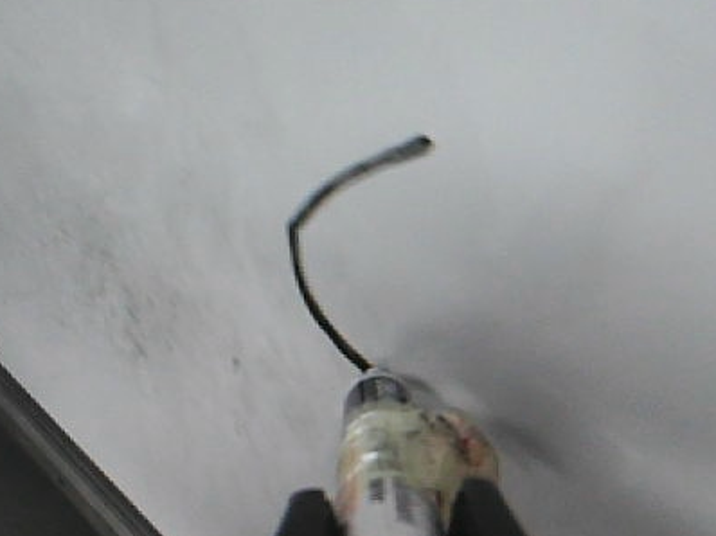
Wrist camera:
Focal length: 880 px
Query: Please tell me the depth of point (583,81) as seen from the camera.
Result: 6.5 inches
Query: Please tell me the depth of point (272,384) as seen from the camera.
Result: 9.2 inches
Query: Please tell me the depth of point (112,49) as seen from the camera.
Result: 9.6 inches
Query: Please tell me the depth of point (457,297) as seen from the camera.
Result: 7.6 inches
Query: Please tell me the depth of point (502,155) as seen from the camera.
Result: 7.0 inches
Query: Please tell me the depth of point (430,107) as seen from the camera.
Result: 7.3 inches
